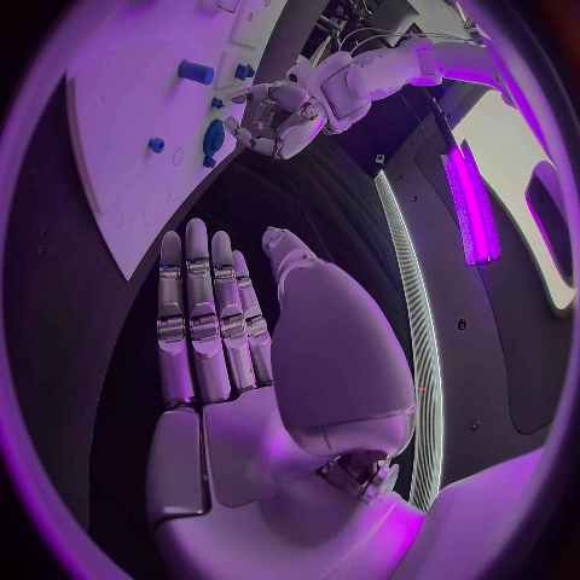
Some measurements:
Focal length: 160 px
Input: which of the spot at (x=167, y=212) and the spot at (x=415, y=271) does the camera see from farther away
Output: The spot at (x=415, y=271).
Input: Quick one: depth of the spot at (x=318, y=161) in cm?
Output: 146 cm.
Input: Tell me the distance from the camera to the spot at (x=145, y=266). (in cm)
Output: 23 cm.
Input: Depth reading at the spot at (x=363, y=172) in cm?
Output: 263 cm.
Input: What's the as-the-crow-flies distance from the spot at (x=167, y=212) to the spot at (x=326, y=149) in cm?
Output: 223 cm.
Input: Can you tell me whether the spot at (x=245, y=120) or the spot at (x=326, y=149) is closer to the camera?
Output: The spot at (x=245, y=120).
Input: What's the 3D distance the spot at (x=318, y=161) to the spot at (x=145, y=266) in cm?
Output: 170 cm.
